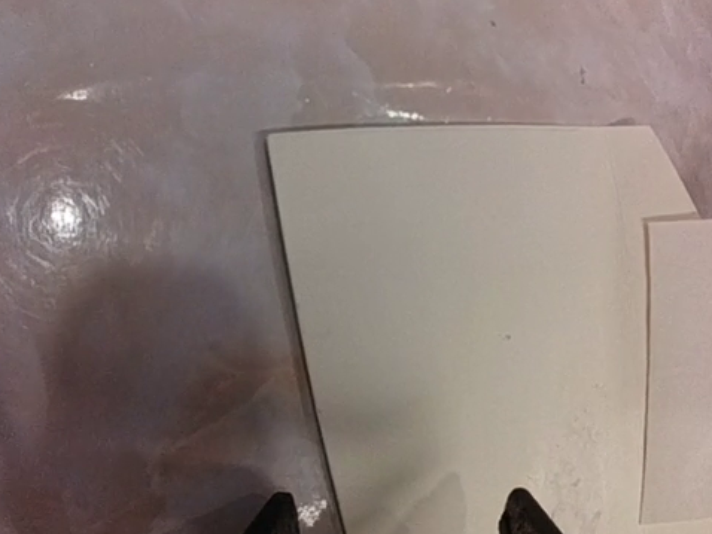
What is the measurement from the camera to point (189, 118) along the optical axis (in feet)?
0.31

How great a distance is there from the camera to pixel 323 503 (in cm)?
10.2

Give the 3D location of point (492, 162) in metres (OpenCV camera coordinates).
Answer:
(0.034, -0.026, 0.127)

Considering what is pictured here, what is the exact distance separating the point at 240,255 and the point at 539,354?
0.08 meters

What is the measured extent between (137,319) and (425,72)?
0.279 feet

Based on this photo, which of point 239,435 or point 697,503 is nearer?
point 239,435

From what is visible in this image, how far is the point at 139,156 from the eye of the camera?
0.09 m

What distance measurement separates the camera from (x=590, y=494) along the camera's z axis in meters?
0.14

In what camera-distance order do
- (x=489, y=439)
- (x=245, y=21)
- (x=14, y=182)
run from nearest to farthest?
(x=14, y=182), (x=245, y=21), (x=489, y=439)

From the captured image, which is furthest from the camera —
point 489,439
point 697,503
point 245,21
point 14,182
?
point 697,503

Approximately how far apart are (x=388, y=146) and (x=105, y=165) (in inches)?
2.36

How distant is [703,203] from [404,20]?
14.6cm

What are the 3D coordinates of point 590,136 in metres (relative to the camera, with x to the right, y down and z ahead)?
(0.071, -0.040, 0.146)

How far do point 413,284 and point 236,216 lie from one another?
41 mm

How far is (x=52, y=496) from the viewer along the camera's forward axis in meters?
0.08

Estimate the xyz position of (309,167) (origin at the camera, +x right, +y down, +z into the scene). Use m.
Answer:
(-0.010, -0.020, 0.106)

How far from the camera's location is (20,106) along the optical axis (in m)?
0.08

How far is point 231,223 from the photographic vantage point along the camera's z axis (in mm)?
98

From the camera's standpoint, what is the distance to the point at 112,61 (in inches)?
3.50

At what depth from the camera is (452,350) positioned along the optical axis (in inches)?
4.66

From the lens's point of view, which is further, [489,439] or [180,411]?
[489,439]

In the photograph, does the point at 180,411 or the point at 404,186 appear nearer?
the point at 180,411

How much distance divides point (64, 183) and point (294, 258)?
1.83 inches
